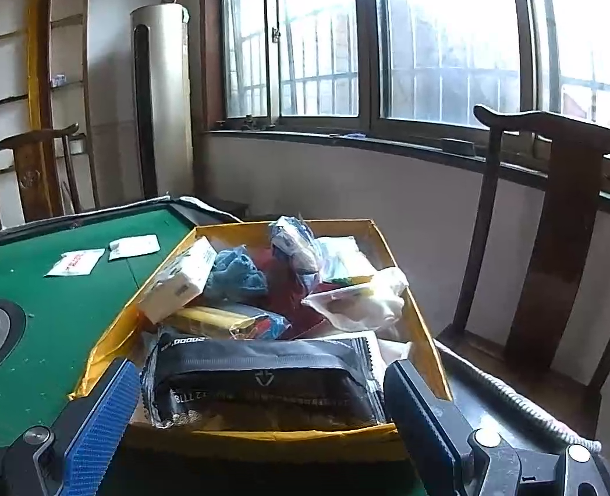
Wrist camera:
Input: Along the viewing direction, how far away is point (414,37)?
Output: 104.8cm.
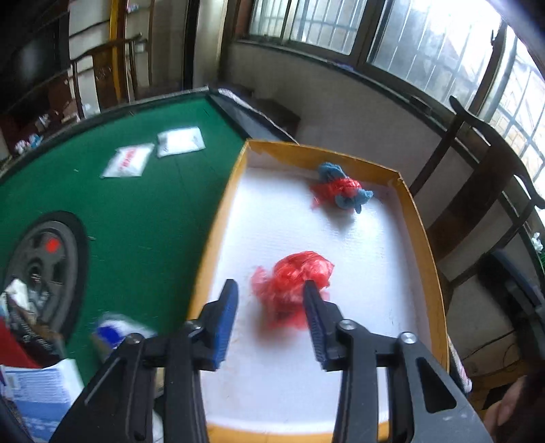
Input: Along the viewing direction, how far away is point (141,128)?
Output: 32.8cm.
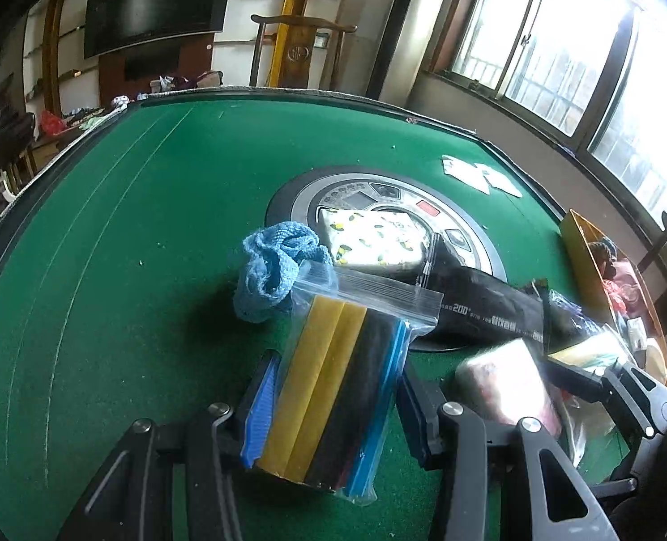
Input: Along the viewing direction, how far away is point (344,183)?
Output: 26.8cm.
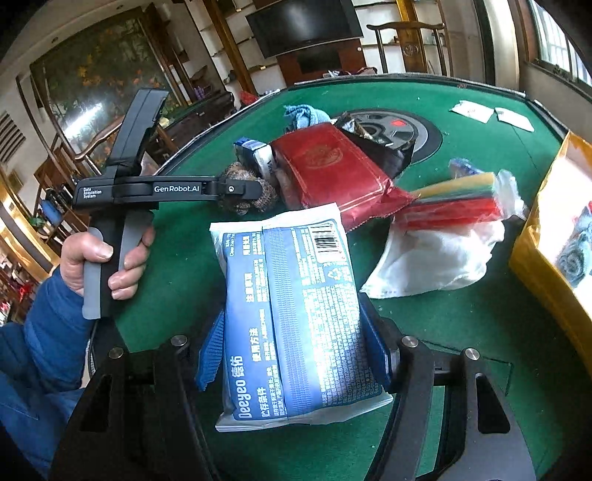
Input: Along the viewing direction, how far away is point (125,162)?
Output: 12.9cm.
